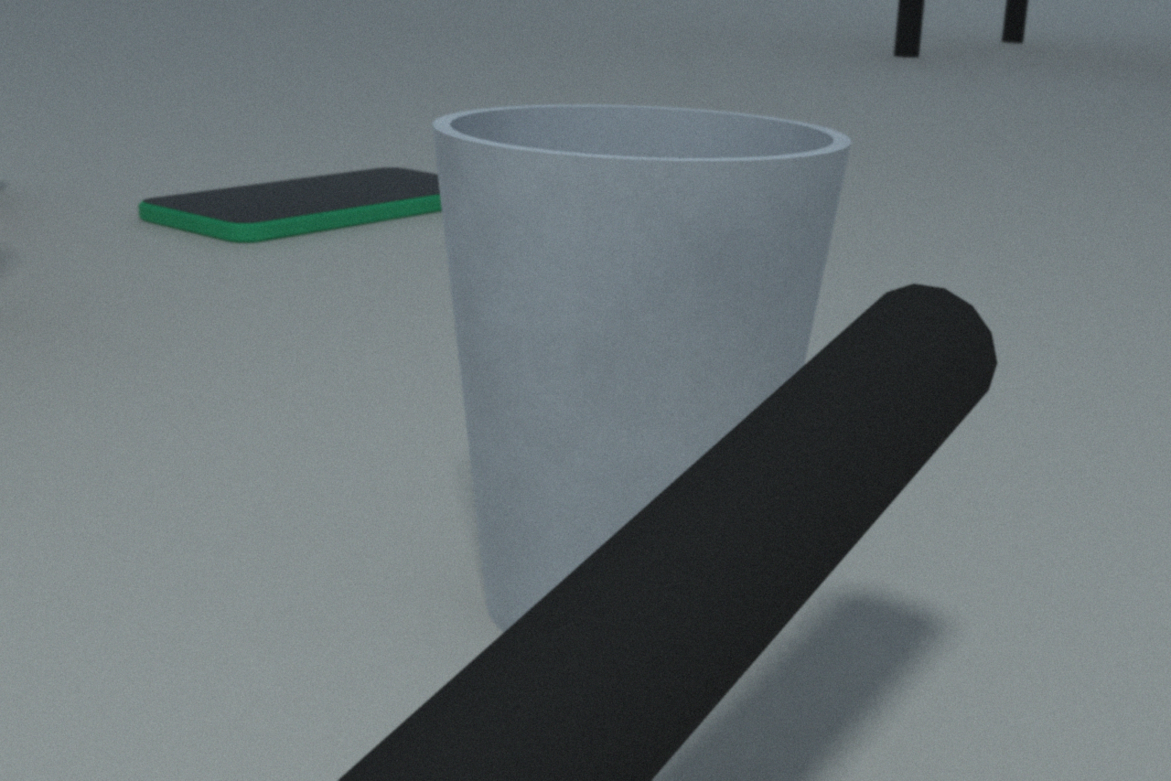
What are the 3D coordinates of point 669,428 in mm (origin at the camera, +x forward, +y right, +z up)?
(249, 14, -6)

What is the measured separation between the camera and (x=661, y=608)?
0.518 feet

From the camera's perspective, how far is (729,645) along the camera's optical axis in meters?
0.163

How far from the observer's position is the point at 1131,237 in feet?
2.235

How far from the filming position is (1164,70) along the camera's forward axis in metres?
1.617

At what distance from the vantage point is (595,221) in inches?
9.24

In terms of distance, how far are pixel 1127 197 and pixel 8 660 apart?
0.671 metres

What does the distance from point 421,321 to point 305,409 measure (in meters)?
0.098

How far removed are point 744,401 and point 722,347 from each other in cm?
1.2

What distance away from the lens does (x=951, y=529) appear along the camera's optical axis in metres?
0.336

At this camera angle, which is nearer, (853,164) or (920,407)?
(920,407)

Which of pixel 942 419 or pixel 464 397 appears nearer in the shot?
pixel 942 419

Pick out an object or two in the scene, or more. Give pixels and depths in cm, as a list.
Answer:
- phone [297, 205]: 63.6 cm

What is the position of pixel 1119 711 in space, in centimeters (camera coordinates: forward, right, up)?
(25.8, 9.2, -5.5)

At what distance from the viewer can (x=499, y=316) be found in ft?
0.821

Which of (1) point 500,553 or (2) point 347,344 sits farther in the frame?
(2) point 347,344

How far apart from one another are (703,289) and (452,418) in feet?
0.552

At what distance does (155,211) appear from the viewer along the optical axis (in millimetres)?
624
